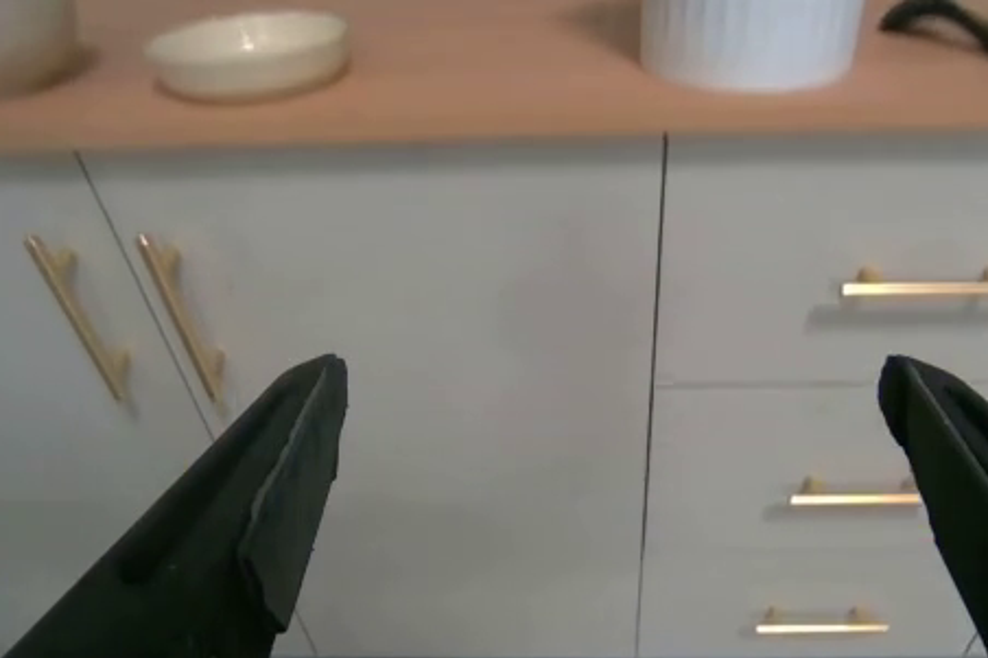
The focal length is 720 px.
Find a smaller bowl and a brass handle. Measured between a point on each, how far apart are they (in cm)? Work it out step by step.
Smaller bowl: at (250, 55), depth ≈ 41.8 cm
Brass handle: at (55, 263), depth ≈ 49.2 cm
Offset in the image plane ≈ 20.1 cm
Depth offset = 49.2 − 41.8 = 7.4 cm
Total distance = √(offset in the image plane² + depth offset²) = √(20.1² + 7.4²) = 21.4 cm
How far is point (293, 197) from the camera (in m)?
0.459
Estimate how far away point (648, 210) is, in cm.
46.1
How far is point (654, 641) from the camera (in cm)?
78.9
